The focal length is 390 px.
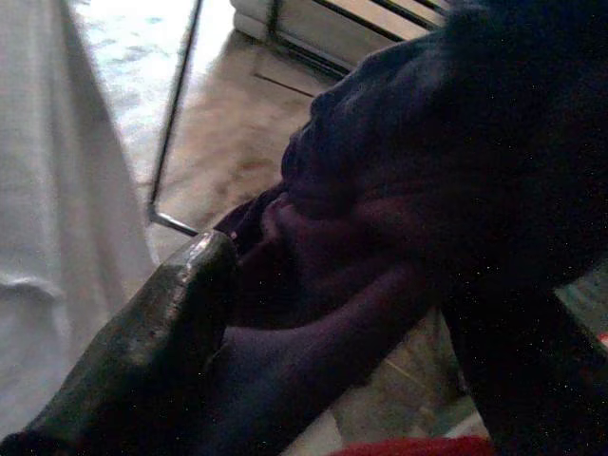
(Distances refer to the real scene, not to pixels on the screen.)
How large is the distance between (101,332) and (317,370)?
0.126ft

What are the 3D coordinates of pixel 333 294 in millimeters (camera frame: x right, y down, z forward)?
(7, 16, 86)

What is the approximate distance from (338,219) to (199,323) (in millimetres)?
37

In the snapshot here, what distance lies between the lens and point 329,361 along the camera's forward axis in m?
0.065

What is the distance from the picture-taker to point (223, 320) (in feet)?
0.263

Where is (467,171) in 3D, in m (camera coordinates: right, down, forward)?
(0.027, -0.009, 0.062)

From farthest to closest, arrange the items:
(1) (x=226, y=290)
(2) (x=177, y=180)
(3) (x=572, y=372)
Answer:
(2) (x=177, y=180) → (1) (x=226, y=290) → (3) (x=572, y=372)

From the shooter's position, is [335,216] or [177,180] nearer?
[335,216]

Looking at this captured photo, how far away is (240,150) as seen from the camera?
3.307ft

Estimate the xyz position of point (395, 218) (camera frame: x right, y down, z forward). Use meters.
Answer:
(0.017, -0.001, 0.070)

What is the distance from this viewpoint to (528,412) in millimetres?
65

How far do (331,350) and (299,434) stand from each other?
0.014m

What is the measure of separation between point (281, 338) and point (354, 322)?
1.6cm

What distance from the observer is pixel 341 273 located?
84 mm

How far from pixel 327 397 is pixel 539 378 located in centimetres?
3.6

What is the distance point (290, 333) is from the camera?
0.075 m

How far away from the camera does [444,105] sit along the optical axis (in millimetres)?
62

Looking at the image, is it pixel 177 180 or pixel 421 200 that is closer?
pixel 421 200

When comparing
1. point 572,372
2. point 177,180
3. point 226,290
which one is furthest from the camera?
point 177,180

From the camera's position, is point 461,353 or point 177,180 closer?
point 461,353

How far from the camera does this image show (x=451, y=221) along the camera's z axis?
0.208 ft

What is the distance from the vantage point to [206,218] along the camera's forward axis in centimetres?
88.3
